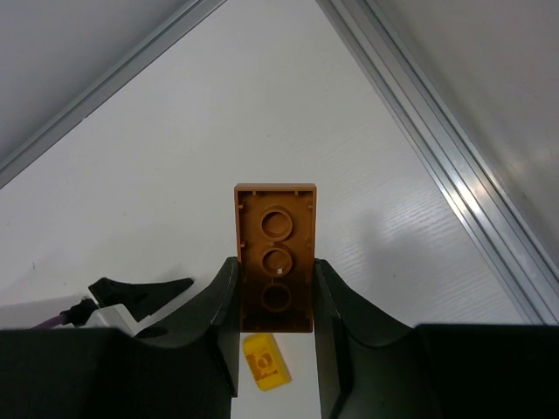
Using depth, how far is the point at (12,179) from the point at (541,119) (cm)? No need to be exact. 75 cm
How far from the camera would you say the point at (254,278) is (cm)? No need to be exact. Its depth is about 14 cm.
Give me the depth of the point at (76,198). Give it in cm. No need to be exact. Maybe 51 cm.
